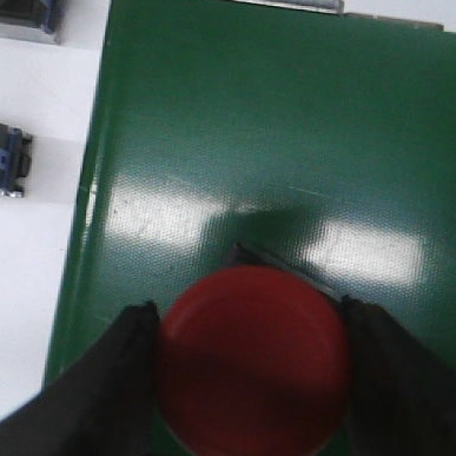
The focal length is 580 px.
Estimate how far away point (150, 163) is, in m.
0.19
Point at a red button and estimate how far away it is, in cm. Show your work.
Location: (255, 362)
Opposite edges: (157, 370), (349, 370)
Size in pixels = 349 − 157 = 192 px
Physical size ≈ 3.7 cm
Distance = focal length × physical size ÷ size in pixels = 580 × 3.7 ÷ 192 = 11.2 cm
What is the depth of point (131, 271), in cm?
18.9
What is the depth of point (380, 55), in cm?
18.8
